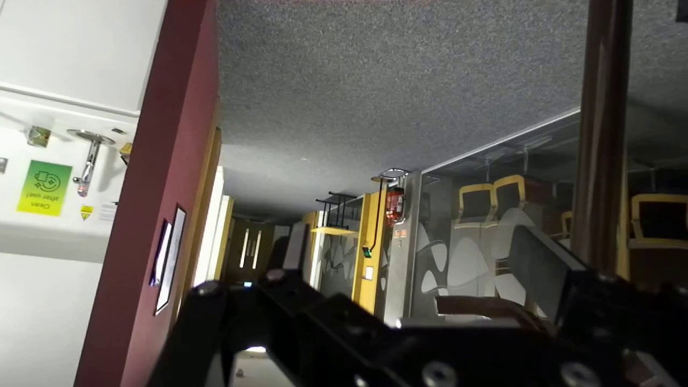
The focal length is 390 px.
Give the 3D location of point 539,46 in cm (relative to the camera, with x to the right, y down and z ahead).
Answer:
(113.7, -86.4, 225.9)

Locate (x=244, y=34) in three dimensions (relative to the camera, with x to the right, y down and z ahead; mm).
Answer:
(-643, -1035, 2498)

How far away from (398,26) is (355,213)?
5.187 m

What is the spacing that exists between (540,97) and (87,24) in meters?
2.810

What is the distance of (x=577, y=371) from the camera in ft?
0.245

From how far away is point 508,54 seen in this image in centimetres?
237.4

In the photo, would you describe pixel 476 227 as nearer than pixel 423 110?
No

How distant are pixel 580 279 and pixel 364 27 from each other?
7.861 feet

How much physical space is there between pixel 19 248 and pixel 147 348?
977 millimetres

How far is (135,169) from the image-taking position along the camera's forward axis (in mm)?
1796

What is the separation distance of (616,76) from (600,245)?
0.179m

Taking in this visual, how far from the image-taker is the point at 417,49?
2422 mm

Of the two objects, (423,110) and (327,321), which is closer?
(327,321)

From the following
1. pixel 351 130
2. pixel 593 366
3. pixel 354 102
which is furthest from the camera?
pixel 351 130

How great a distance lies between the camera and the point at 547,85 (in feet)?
8.757

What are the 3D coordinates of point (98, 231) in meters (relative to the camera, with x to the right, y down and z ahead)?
(-1.548, 0.233, 2.443)

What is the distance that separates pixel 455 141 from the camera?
386.5 cm

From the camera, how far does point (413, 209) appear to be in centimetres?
541.3

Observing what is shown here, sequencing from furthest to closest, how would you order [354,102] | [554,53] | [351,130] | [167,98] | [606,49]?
[351,130]
[354,102]
[554,53]
[167,98]
[606,49]

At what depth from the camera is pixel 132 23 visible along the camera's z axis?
184.3 cm

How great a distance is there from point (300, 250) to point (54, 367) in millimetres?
2580

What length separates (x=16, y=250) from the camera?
7.412ft

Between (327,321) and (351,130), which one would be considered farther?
(351,130)
